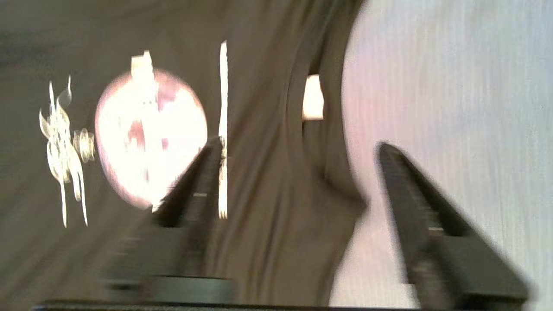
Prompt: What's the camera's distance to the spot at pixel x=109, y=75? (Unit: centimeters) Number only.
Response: 28.1

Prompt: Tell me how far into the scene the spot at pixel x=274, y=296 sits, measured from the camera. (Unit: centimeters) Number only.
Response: 27.5

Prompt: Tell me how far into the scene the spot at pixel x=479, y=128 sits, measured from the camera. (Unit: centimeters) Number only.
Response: 23.2

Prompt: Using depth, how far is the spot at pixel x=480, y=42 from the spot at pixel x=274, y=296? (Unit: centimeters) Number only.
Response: 29.1

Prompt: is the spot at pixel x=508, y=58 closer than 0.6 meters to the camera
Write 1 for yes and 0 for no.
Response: 1

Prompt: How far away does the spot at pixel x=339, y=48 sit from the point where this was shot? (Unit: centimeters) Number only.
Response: 23.9

